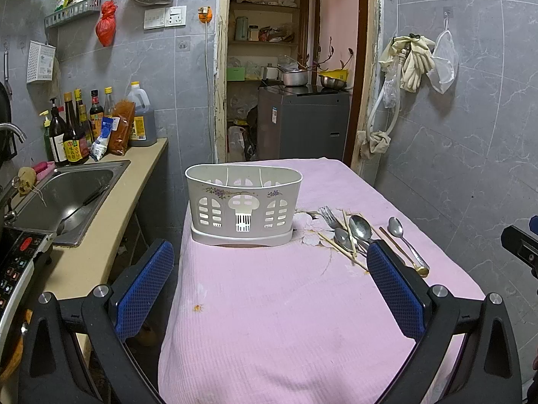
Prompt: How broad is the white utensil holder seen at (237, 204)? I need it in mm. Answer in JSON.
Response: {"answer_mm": 174}

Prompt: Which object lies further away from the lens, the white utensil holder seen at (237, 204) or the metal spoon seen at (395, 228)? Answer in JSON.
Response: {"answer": "metal spoon"}

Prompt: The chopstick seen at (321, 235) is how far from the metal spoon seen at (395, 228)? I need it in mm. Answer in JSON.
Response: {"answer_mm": 157}

